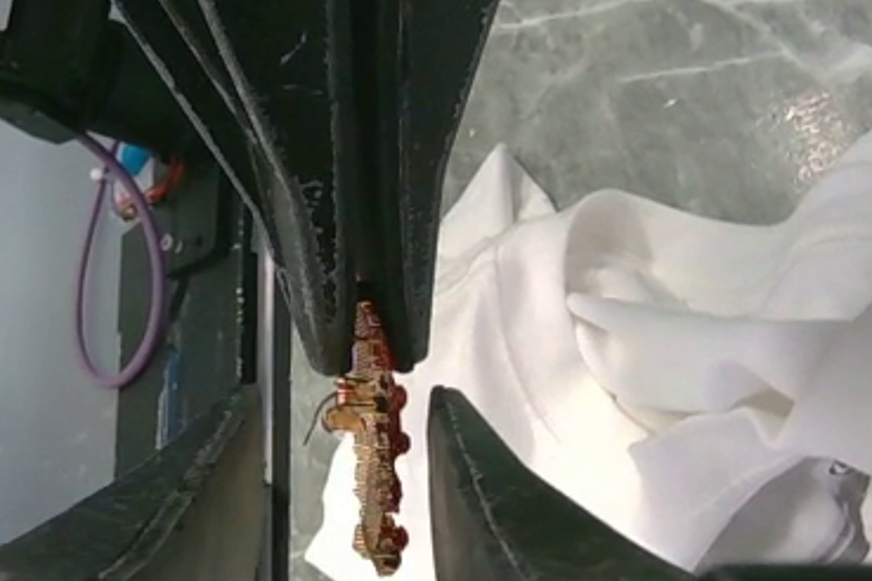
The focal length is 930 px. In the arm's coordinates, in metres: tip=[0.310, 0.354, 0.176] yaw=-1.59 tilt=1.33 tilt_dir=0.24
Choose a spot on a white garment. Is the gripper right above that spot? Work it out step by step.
White garment: at (743, 355)
Spot straight below the gripper: (751, 490)
Gap right in the picture ≈ 0.025 m
Gap up in the picture ≈ 0.021 m
Picture right, in the arm's axes = (cos(yaw), sin(yaw)) = (cos(-1.59), sin(-1.59)) = (-0.019, -1.000)
Picture up, in the arm's axes = (-sin(yaw), cos(yaw)) = (1.000, -0.019)
Move = gap right · picture right + gap up · picture up = 0.025 · (-0.019, -1.000) + 0.021 · (1.000, -0.019) = (0.021, -0.025) m
Goal = tip + move = (0.310, 0.354) + (0.021, -0.025) = (0.331, 0.329) m
Length of the move = √(0.021² + (-0.025)²) = 0.033 m
Lined up (within 0.02 m)? 0.033 ≥ 0.02, so no
